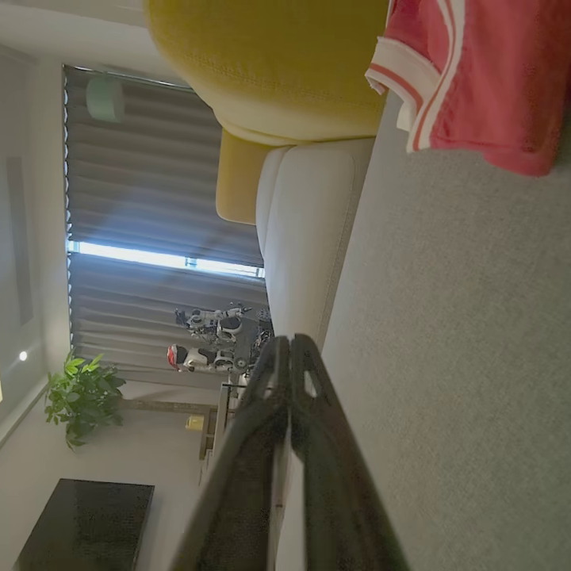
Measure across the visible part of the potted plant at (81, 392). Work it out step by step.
Actual span ≈ 63.1 cm
Opposite edges: (65, 363), (99, 425)
Span in pixels = √((99 − 65)² + (425 − 363)²) = 71 px
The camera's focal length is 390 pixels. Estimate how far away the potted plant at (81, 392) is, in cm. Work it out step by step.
Distance from the camera = focal length × actual span ÷ span in pixels = 390 × 63.1 ÷ 71 = 346.6 cm
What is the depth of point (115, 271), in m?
3.962
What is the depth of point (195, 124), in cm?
354.5
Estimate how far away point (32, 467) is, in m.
3.039
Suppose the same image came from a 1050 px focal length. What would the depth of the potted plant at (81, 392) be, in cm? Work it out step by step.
Distance from the camera = focal length × actual span ÷ span in pixels = 1050 × 63.1 ÷ 71 = 933.2 cm
